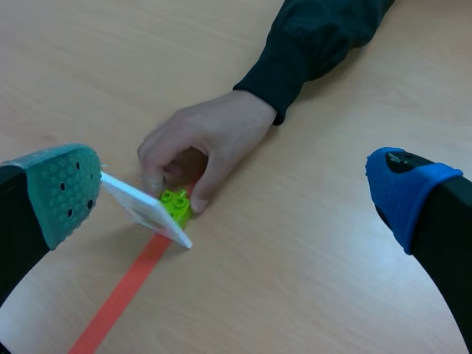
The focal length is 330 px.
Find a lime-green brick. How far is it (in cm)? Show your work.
Location: (174, 206)
Edge pixels: (168, 190), (189, 217)
Span in the image = sqrt((189 - 168)^2 + (217 - 190)^2) = 34 px
True span: about 3.5 cm
Depth = focal length * true span / span in the image = 330 * 3.5 / 34 = 34.0 cm
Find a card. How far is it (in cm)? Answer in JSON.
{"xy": [146, 207], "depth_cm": 25.9}
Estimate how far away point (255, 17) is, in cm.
49.0
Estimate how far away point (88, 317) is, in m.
0.293
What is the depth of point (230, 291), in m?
0.295
